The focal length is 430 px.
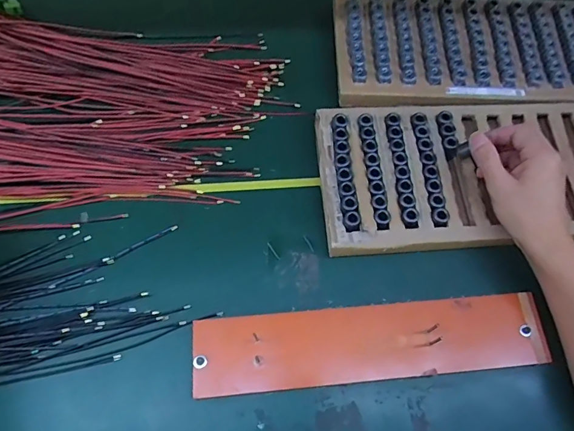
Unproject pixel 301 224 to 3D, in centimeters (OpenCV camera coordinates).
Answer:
(1.7, 1.1, 47.1)

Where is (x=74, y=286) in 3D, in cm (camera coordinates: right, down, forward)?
(-21.1, 7.1, 43.5)

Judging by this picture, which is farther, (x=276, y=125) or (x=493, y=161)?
(x=276, y=125)

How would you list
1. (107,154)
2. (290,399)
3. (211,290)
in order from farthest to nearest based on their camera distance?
(107,154) > (211,290) > (290,399)

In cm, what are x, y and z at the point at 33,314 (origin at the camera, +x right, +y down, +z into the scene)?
(-24.4, 9.6, 42.1)

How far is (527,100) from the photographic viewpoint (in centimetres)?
52.4

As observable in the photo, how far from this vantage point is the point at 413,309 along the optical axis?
1.356ft

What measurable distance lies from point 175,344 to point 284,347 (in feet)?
0.343

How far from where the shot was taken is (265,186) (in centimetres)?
49.1

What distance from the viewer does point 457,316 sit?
1.364ft

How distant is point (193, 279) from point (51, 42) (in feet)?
1.093

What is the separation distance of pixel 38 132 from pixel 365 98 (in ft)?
1.221

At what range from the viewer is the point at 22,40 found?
0.526 meters

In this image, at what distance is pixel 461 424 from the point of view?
0.386 m

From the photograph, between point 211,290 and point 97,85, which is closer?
point 211,290

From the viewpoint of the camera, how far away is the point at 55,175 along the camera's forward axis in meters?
0.485

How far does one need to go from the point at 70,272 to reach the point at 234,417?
0.725 feet

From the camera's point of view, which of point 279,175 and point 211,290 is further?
point 279,175

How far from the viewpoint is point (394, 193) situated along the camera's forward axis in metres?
0.455

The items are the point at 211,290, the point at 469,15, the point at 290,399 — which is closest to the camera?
the point at 290,399

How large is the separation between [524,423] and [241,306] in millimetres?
298

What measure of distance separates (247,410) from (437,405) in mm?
180

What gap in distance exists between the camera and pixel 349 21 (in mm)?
572
